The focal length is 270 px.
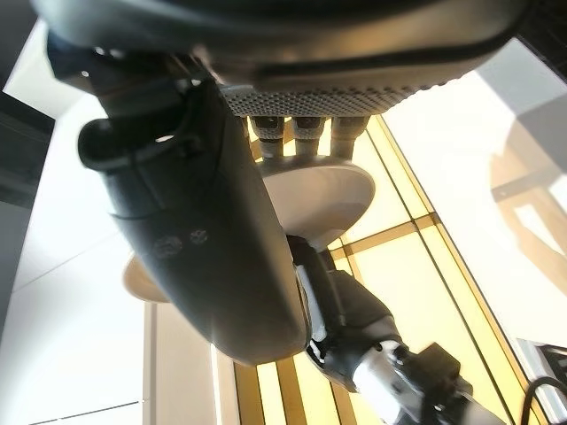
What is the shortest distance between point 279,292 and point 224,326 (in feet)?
0.060

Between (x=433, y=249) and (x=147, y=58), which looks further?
(x=433, y=249)

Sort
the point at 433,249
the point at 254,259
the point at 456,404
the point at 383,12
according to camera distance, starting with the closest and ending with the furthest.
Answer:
the point at 383,12
the point at 254,259
the point at 456,404
the point at 433,249

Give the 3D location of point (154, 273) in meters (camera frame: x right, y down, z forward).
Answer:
(-0.031, 0.012, 0.064)

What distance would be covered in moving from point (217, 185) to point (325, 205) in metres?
0.173

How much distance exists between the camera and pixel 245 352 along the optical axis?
0.290 feet

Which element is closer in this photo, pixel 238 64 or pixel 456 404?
pixel 238 64

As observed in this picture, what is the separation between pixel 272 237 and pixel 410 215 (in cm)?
91.5

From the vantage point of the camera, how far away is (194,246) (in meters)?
0.061

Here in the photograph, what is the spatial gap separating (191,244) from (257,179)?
2.4cm

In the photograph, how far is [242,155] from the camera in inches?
2.49

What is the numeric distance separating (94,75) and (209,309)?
0.058 m

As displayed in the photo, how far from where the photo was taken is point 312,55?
1.81 inches

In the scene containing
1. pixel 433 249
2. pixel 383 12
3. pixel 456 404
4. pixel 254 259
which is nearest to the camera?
pixel 383 12

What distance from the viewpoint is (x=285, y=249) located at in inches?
3.34

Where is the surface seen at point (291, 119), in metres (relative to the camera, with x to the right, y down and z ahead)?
(0.004, -0.050, 0.132)

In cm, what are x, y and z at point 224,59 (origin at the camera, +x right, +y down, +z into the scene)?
(-1.1, -2.9, 4.9)

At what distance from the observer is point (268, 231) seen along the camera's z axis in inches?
2.87

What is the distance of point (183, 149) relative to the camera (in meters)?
0.052

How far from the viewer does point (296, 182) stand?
17.4cm

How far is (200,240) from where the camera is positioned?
0.198ft

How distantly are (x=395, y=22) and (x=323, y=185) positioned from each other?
14.9 cm

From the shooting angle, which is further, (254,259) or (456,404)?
(456,404)
